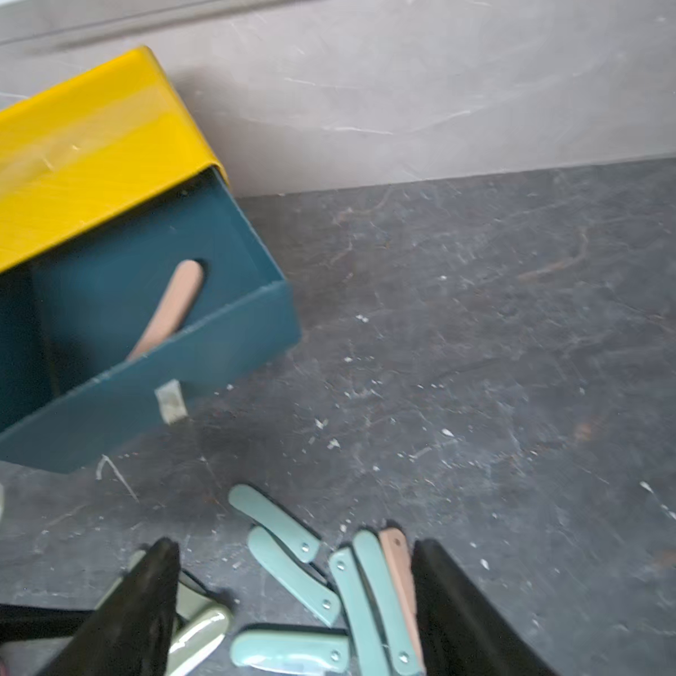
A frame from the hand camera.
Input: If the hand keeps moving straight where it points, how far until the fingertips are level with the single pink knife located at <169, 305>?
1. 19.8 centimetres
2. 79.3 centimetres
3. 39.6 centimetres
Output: 1
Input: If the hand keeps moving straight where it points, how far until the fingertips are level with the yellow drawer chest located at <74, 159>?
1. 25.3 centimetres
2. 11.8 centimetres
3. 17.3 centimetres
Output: 1
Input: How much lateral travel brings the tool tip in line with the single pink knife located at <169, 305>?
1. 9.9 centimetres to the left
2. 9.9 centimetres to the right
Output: 1
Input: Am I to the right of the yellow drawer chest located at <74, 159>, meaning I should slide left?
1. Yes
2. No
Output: 1
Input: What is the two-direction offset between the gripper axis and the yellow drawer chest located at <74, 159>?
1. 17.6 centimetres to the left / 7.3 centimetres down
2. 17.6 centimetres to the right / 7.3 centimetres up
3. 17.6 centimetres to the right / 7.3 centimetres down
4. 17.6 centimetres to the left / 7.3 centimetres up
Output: 4
